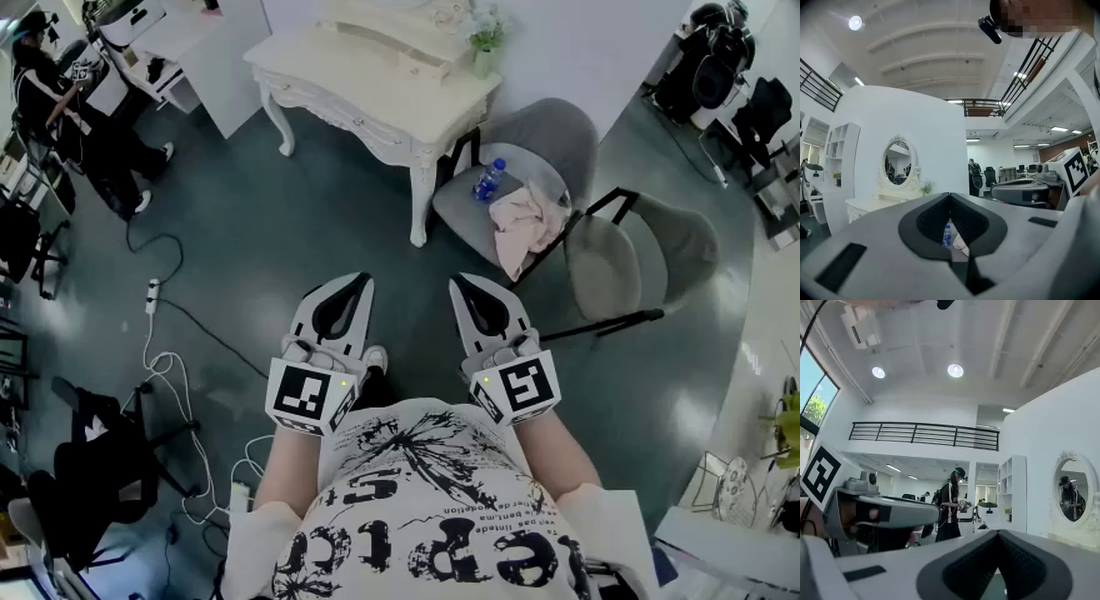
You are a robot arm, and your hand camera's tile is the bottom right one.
the table @ (1085, 542) distance from viewpoint (meters): 0.39
depth of the point at (1080, 516) (meters): 0.54
the point at (1006, 422) observed depth (meters): 3.47
farther item, the point at (1080, 357) vs the point at (1041, 503): point at (1080, 357)
the point at (1013, 429) depth (meters): 2.70
distance from camera to the point at (1064, 400) (meters): 1.00
